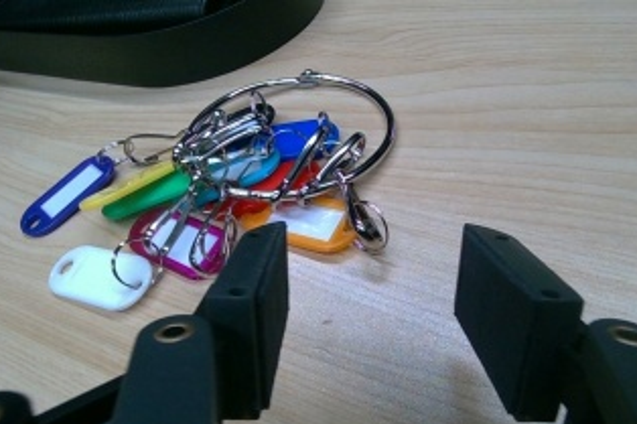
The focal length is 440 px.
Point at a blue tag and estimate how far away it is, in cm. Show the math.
Position in the image: (86, 179)
Edges: (24, 233), (110, 159)
Span in pixels = √((110 - 24)² + (233 - 159)²) = 113 px
True span ≈ 4.7 cm
Distance from the camera = focal length × true span / span in pixels = 440 × 4.7 / 113 = 18.3 cm
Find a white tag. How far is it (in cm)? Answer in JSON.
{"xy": [84, 283], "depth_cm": 16.0}
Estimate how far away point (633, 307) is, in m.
0.12
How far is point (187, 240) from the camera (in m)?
0.16
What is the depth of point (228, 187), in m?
0.16
